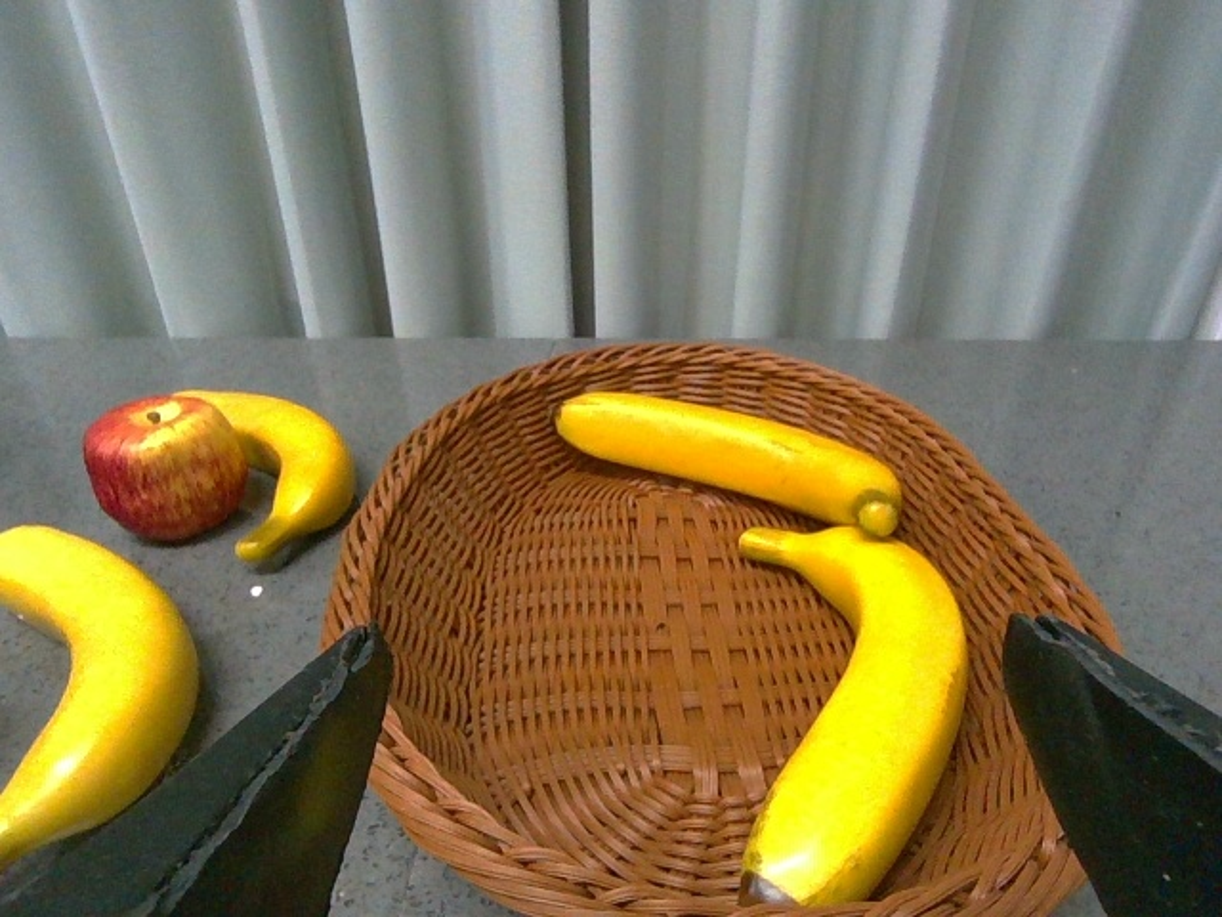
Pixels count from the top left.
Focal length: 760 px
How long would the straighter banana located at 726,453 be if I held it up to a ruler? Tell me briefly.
Roughly 176 mm.
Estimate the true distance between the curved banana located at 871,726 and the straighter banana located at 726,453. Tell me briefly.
Close to 174 mm.
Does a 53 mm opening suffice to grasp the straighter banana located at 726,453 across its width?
yes
